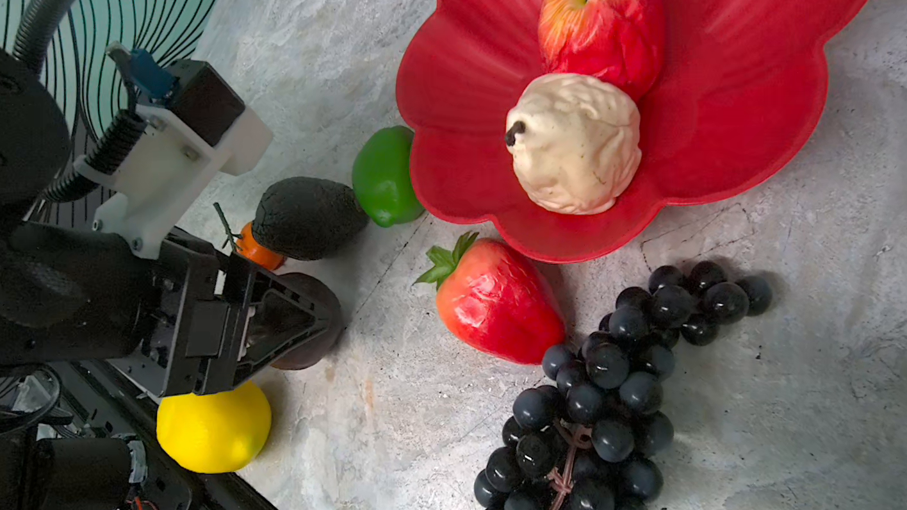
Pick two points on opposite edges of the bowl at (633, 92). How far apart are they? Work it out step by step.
Real span ~ 23.7 cm
Opposite edges: (396, 92), (826, 92)
Span in the image = 826 - 396 = 430 px
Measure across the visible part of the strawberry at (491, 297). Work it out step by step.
Real span ~ 7.5 cm
Opposite edges: (449, 251), (543, 354)
Span in the image = sqrt((543 - 449)**2 + (354 - 251)**2) = 139 px
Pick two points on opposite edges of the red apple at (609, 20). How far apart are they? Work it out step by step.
Real span ~ 6.4 cm
Opposite edges: (540, 13), (665, 26)
Span in the image = sqrt((665 - 540)**2 + (26 - 13)**2) = 126 px
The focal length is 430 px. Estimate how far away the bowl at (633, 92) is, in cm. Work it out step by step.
Distance from the camera = focal length * real span / span in the image = 430 * 23.7 / 430 = 23.7 cm
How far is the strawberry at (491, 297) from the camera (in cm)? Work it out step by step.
Distance from the camera = focal length * real span / span in the image = 430 * 7.5 / 139 = 23.2 cm
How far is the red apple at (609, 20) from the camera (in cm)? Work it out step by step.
Distance from the camera = focal length * real span / span in the image = 430 * 6.4 / 126 = 21.8 cm
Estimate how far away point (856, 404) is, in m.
0.19
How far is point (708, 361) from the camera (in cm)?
21.5
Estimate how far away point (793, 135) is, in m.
0.18
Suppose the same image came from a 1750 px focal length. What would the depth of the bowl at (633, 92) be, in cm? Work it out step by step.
Distance from the camera = focal length * real span / span in the image = 1750 * 23.7 / 430 = 96.5 cm
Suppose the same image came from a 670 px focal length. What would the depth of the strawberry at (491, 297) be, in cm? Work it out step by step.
Distance from the camera = focal length * real span / span in the image = 670 * 7.5 / 139 = 36.2 cm
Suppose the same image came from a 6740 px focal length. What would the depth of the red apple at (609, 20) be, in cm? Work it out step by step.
Distance from the camera = focal length * real span / span in the image = 6740 * 6.4 / 126 = 342.3 cm
